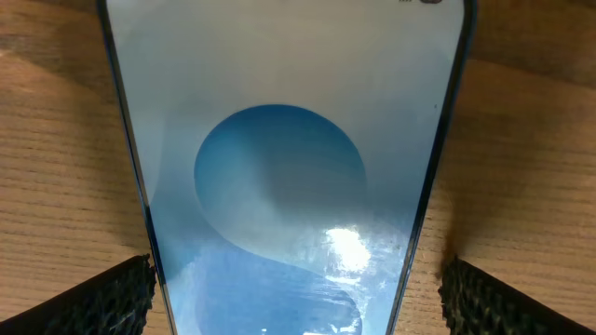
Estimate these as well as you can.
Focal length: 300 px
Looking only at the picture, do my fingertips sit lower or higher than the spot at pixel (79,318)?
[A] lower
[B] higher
[B] higher

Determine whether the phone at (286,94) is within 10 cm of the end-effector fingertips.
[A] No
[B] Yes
[B] Yes

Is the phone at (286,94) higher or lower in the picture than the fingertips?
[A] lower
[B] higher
[B] higher

